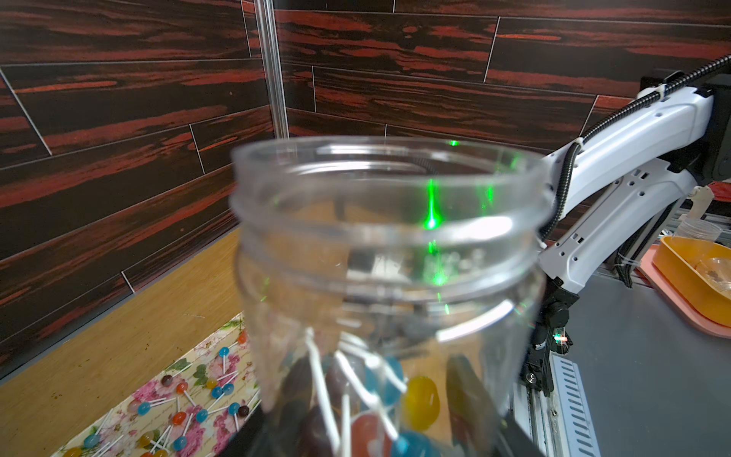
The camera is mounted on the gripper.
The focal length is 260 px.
measured distance the point at (240, 310) to the point at (227, 187) (cm):
34.4
measured depth of the point at (648, 85) (cm):
30.7
the point at (227, 187) camera depth (cm):
68.9
the point at (648, 85) ↔ the point at (445, 123) distance (cm):
38.0
the point at (529, 394) z distance from camera (cm):
41.0
real distance the point at (643, 313) to the point at (529, 394) (cm):
37.2
distance camera to the point at (445, 123) (cm):
64.5
the point at (90, 90) distance to camera (cm):
40.6
